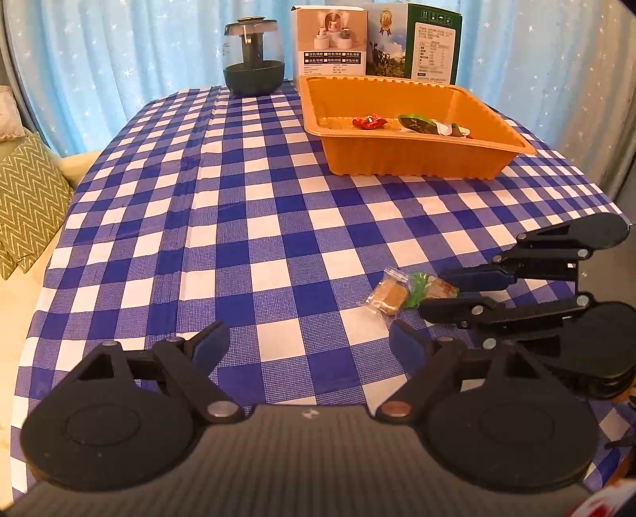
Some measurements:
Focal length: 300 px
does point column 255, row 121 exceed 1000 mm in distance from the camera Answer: Nope.
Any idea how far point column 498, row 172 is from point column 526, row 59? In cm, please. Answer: 73.2
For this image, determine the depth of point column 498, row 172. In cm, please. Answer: 30.6
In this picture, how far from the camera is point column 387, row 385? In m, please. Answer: 0.159
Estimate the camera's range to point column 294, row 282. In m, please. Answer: 0.215
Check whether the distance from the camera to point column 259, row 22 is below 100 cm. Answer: Yep.
